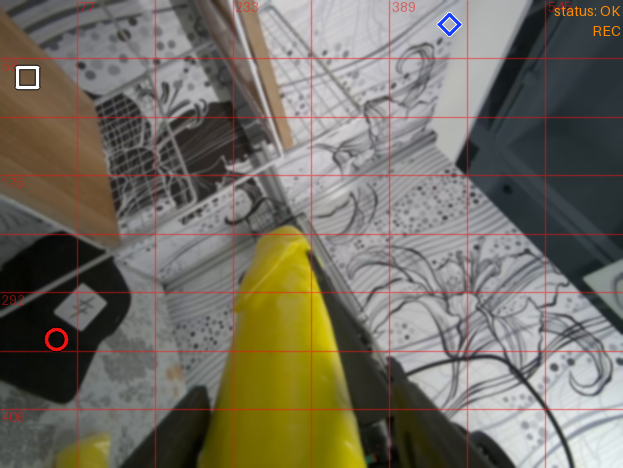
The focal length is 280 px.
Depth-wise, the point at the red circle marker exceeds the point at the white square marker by sixteen centimetres.
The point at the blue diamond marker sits sixty-four centimetres from the camera.
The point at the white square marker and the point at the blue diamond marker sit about seventy-five centimetres from each other.
